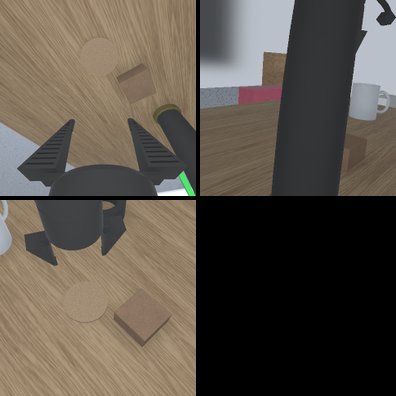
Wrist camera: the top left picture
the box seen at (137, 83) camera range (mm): 275
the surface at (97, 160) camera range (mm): 602
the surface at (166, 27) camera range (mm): 238
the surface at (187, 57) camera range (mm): 276
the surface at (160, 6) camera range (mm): 218
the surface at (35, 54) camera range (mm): 272
